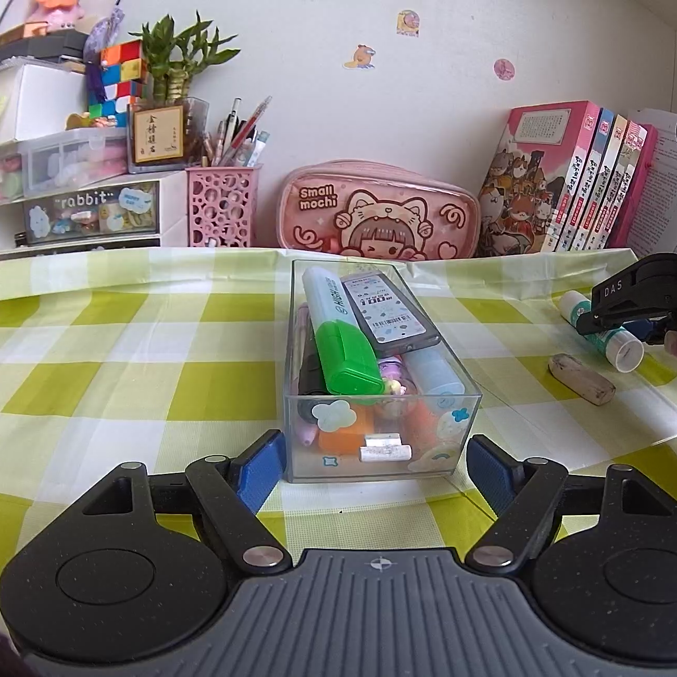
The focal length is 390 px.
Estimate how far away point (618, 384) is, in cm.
25.4
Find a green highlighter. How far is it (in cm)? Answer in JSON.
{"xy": [348, 358], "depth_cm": 15.1}
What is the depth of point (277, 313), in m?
0.287
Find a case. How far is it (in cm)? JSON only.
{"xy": [350, 208], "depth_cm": 37.4}
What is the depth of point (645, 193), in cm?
40.3
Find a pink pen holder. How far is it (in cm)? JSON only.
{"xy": [220, 193], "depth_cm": 35.6}
